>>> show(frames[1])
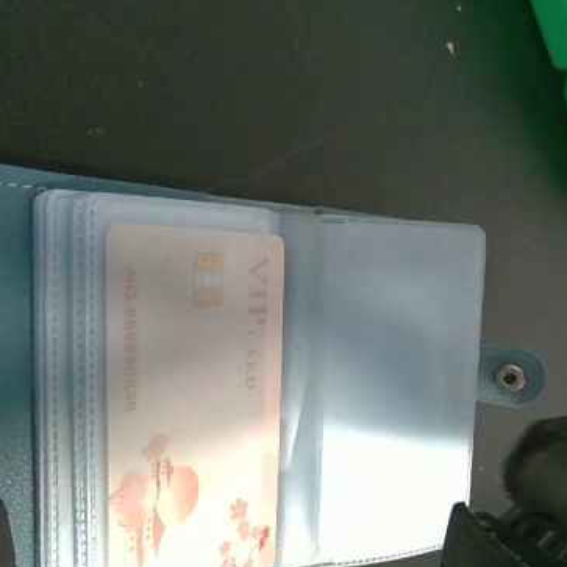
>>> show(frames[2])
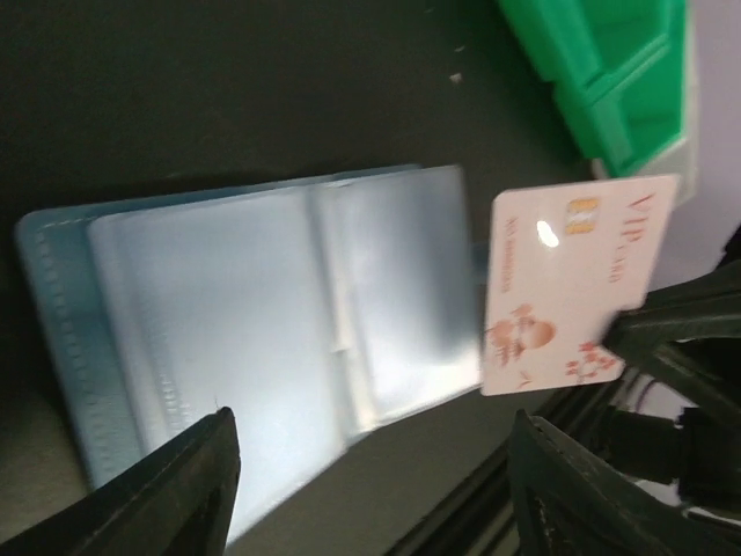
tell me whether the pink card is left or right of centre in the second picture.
right
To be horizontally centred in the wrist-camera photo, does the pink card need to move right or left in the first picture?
right
